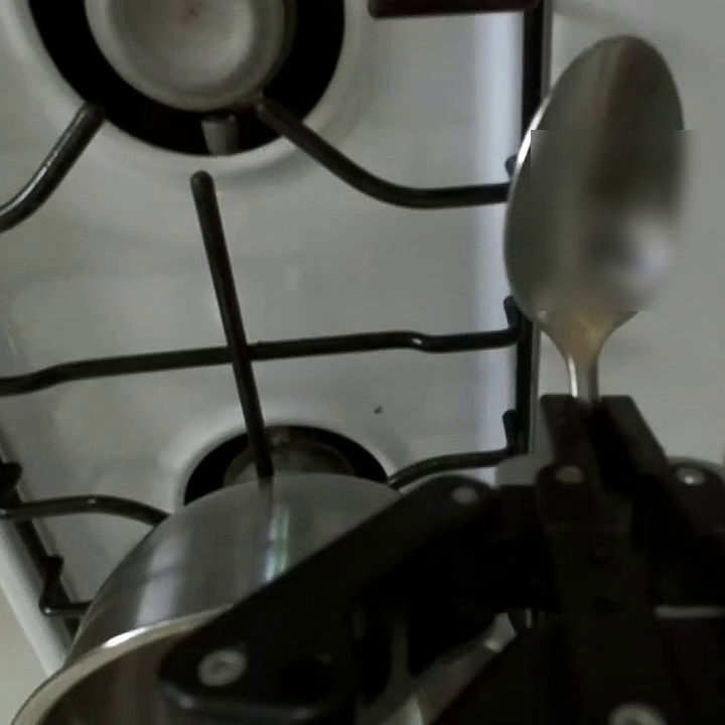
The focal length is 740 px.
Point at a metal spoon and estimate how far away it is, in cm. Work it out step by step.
Position in the image: (597, 169)
Opposite edges: (508, 201), (672, 230)
Size in the image = sqrt((672 - 508)**2 + (230 - 201)**2) = 167 px
Physical size ~ 3.9 cm
Distance from the camera = focal length * physical size / size in the image = 740 * 3.9 / 167 = 17.3 cm
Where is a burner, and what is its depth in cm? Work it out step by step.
Position in the image: (163, 107)
Opposite edges: (64, 77), (331, 77)
Size in the image = 331 - 64 = 267 px
Physical size ~ 8.9 cm
Distance from the camera = focal length * physical size / size in the image = 740 * 8.9 / 267 = 24.7 cm
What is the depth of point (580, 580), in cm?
9.2
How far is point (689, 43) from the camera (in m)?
0.252
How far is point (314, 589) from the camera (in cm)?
9.7
